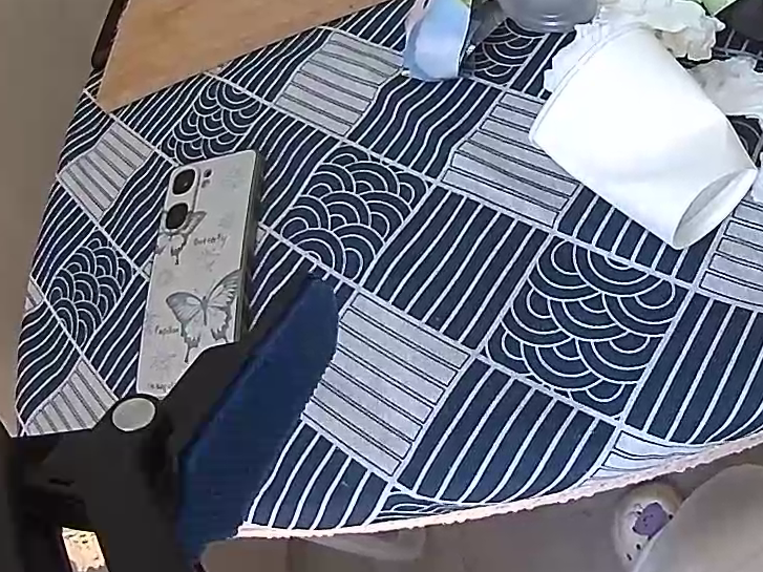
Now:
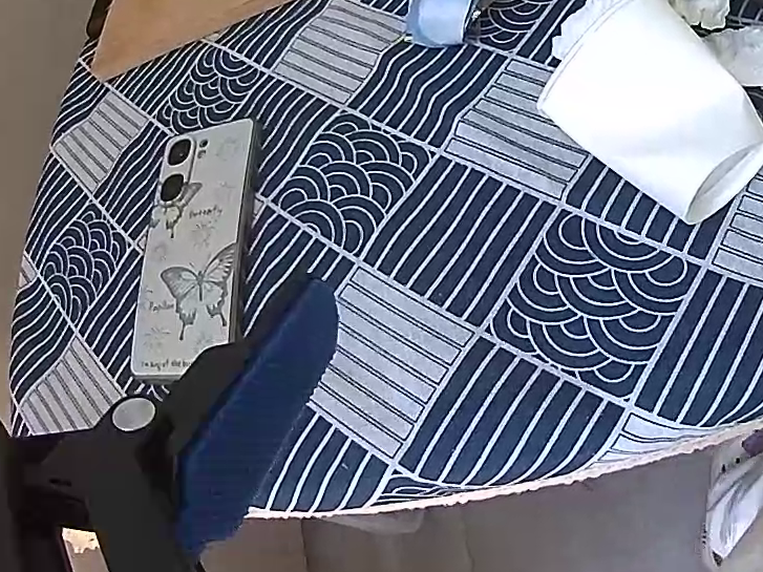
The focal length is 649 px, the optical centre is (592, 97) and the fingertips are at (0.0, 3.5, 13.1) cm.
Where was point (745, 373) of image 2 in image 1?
[732, 391]
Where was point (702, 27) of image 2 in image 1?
[688, 59]
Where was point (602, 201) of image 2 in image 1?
[592, 228]
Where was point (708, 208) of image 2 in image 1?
[695, 233]
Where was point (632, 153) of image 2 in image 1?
[621, 181]
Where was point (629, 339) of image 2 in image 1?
[619, 360]
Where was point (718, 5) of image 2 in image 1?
[704, 37]
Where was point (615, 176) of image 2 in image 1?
[605, 204]
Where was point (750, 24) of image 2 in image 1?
[736, 55]
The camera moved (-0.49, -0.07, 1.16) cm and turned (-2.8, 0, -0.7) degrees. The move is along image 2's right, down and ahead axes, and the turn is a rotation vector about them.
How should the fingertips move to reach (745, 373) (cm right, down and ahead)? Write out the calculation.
Same point in image 1: (732, 391)
Lens distortion: significant, but it mostly cancels in the depth
Corrected for the turn = (732, 391) rotated by (2.8, 0, 0.7) degrees = (726, 355)
Shift in x = 726 - 745 = -19 px
Pixels from centre = 726 - 592 = 134 px
Depth = (focal length * move right - pixels from centre * move ahead) / shift = (649 * (-0.49) - 134 * 1.16) / (-19) = (-318.01 - 155.44) / (-19) = -473.45 / (-19) = 24.9 cm
Right of the camera ≈ 6.4 cm
Down from the camera ≈ 11.6 cm
From the fingertips = (right, down, depth) - fingertips = (6.4, 11.6, 24.9) - (0.0, 3.5, 13.1) = (6.4, 8.1, 11.8) cm
Between the fingers? no
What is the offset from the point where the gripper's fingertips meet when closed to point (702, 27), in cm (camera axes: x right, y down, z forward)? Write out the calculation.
Same point in image 1: (688, 59)
Lens distortion: small
Corrected for the turn = (688, 59) rotated by (2.8, 0, 0.7) degrees = (689, 28)
Shift in x = 689 - 702 = -13 px
Pixels from centre = 689 - 592 = 97 px
Depth = (focal length * move right - pixels from centre * move ahead) / shift = (649 * (-0.49) - 97 * 1.16) / (-13) = (-318.01 - 112.52) / (-13) = -430.53 / (-13) = 33.1 cm
Right of the camera = (x - centre x) * depth / focal length = (702 - 592) * 33.1 / 649 = 5.6 cm
Down from the camera = (y - centre y) * depth / focal length = (27 - 97) * 33.1 / 649 = -3.6 cm
From the fingertips = (right, down, depth) - fingertips = (5.6, -3.6, 33.1) - (0.0, 3.5, 13.1) = (5.6, -7.1, 20.0) cm
Between the fingers? no
